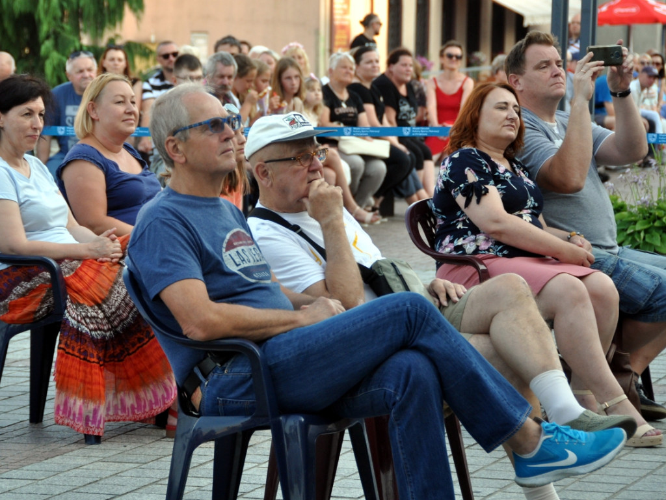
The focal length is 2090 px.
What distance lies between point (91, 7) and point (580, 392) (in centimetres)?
2374

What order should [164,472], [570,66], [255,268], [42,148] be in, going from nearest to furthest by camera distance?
1. [255,268]
2. [164,472]
3. [42,148]
4. [570,66]

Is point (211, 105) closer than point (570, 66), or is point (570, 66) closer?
point (211, 105)

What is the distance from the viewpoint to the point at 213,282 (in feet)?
21.0

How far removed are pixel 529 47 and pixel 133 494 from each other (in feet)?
11.4

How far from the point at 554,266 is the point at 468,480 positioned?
1727 millimetres

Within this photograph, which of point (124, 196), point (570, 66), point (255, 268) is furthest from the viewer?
point (570, 66)

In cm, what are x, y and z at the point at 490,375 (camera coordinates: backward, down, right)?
(-615, 37, 46)

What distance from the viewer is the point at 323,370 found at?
19.9ft

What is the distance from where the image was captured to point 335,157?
865 inches

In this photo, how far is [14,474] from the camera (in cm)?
841

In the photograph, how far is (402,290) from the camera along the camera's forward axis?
7535mm

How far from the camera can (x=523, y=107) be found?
10.3 meters

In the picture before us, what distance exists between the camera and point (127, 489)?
7.99 metres

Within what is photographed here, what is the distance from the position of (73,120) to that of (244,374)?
13.2 meters

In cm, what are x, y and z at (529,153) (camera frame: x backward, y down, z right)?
(-991, -46, 93)

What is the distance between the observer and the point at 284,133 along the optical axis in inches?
292

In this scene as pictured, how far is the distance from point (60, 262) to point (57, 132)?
30.5 feet

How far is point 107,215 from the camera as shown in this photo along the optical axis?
33.7 feet

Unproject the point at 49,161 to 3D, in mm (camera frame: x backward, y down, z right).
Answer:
(-18141, -766, -2462)

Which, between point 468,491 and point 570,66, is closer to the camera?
point 468,491

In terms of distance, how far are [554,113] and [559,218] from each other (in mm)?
777
